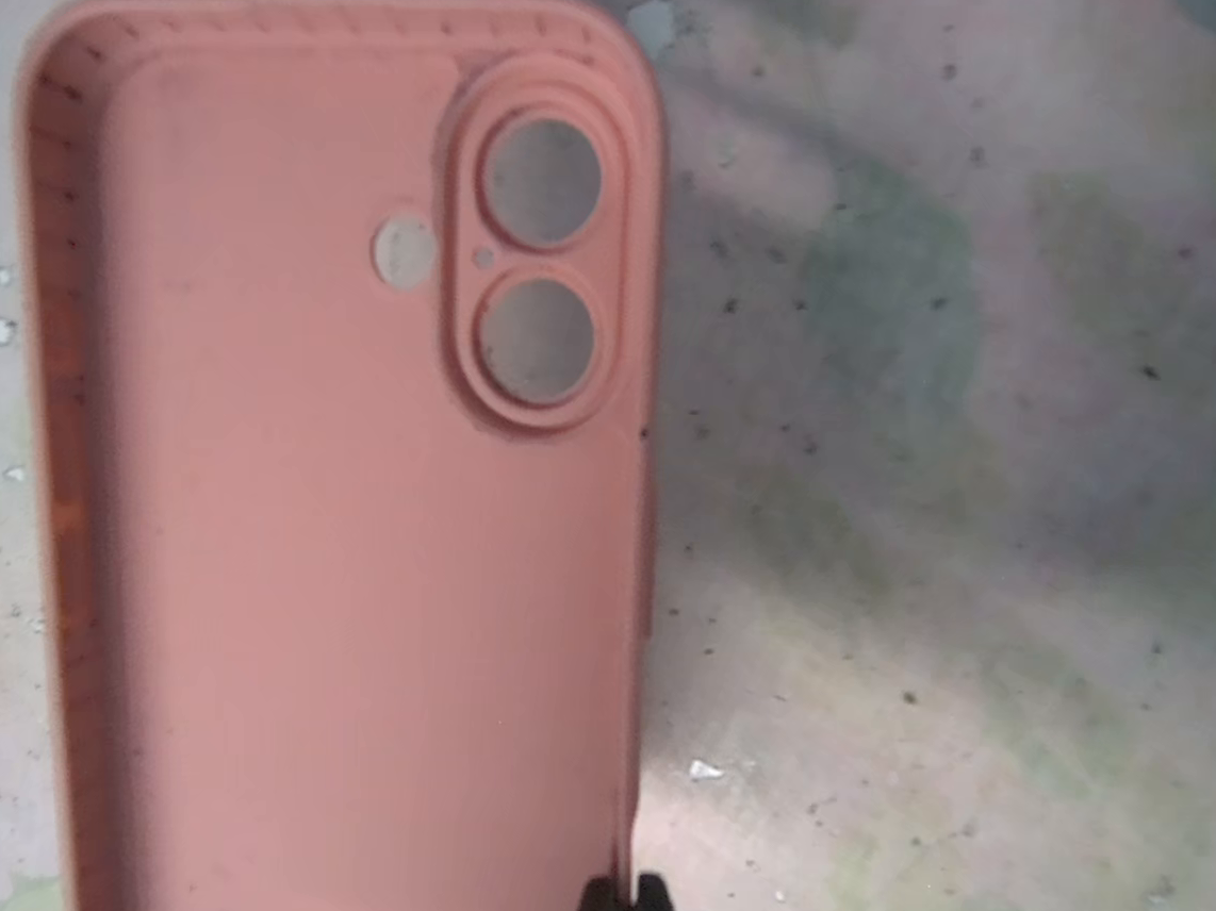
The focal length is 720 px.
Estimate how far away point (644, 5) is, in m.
0.131
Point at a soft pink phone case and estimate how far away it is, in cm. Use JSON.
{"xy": [346, 577], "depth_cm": 10.2}
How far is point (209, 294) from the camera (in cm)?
9.8
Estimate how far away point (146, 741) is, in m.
0.112
